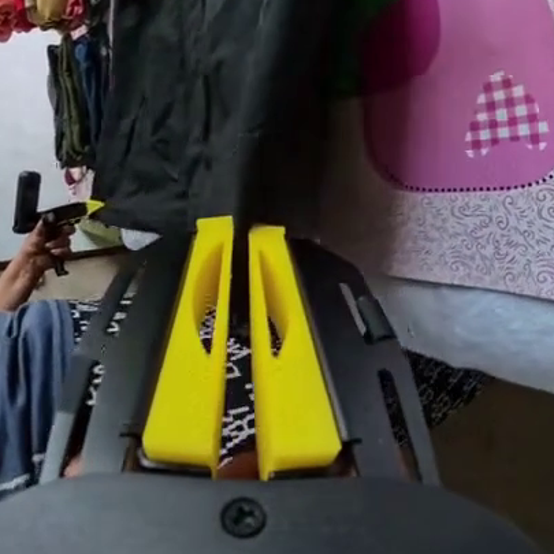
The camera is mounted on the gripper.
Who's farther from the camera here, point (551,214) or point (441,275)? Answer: I'd go with point (441,275).
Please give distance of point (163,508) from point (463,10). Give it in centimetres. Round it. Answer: About 29cm apart.
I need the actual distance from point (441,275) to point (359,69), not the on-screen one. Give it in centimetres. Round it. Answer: It's about 17cm.
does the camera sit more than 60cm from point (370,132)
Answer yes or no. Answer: no
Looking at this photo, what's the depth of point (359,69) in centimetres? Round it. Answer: Roughly 28cm.
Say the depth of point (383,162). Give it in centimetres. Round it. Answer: I'd say 28cm.
